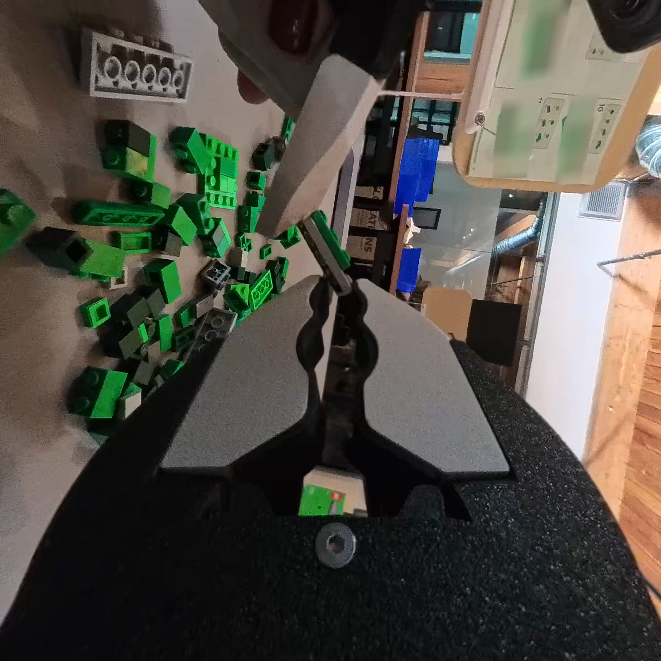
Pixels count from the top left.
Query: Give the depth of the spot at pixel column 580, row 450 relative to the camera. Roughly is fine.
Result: Approximately 143 in.
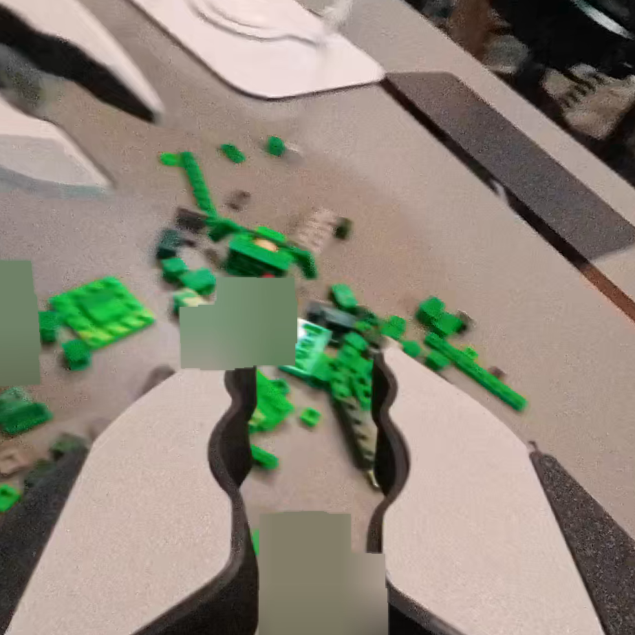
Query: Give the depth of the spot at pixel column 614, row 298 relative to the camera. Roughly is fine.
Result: Approximately 16 in.
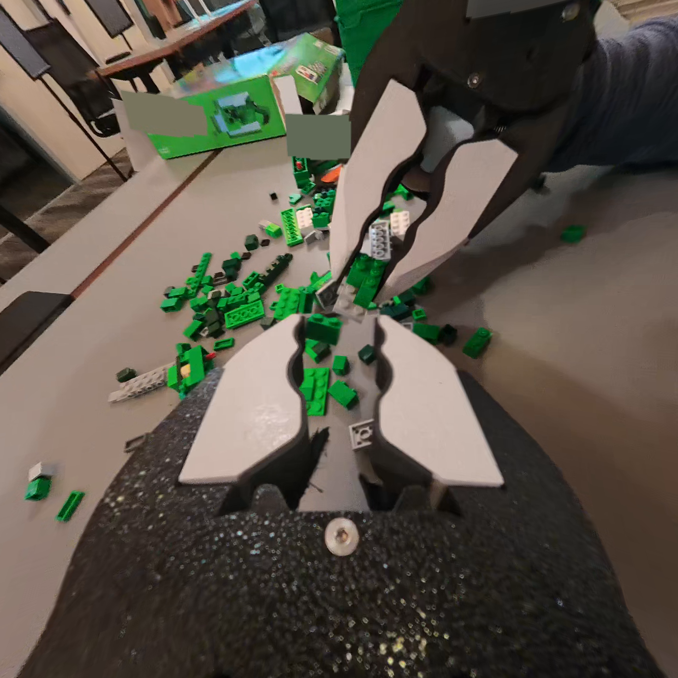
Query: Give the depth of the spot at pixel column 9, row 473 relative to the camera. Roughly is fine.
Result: Approximately 8 in.
